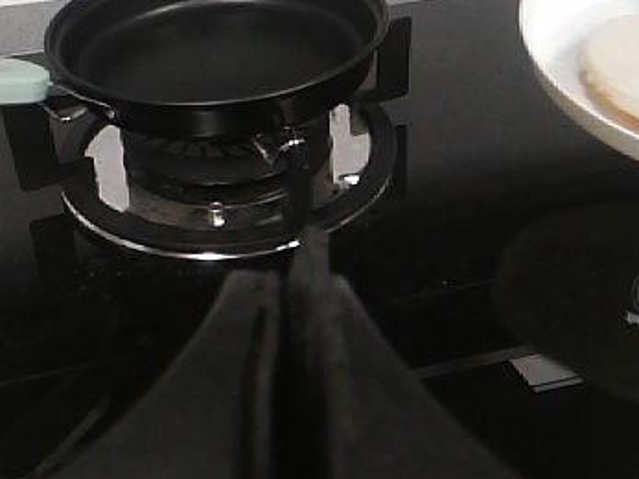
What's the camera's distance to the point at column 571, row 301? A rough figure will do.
Approximately 39 cm.
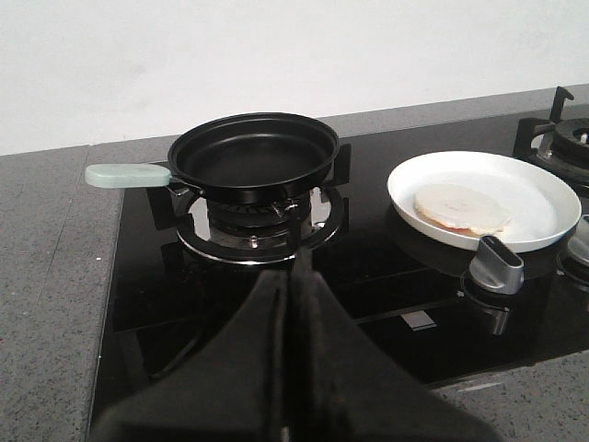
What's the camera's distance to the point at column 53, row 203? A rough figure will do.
Approximately 53 cm.
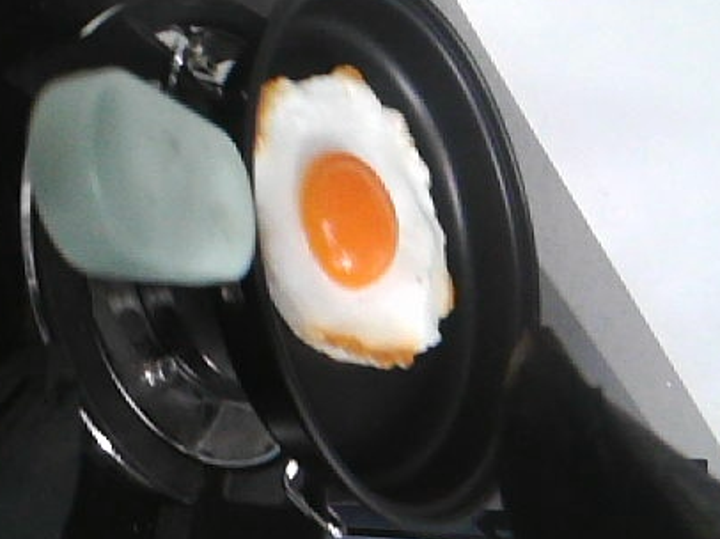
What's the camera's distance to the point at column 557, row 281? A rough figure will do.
Approximately 63 cm.
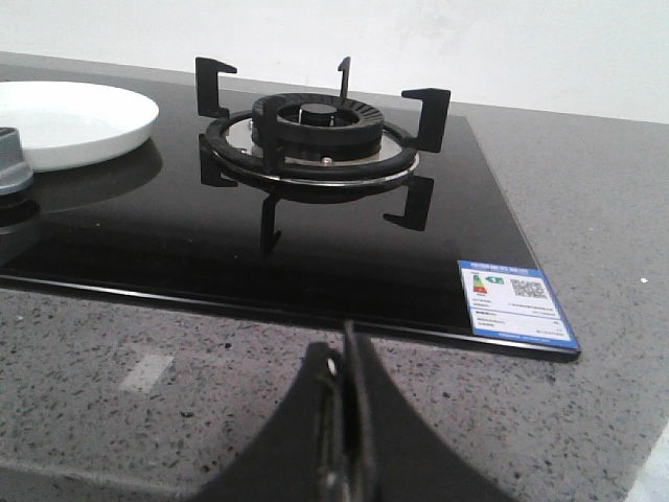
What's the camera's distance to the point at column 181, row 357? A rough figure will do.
Approximately 21 cm.
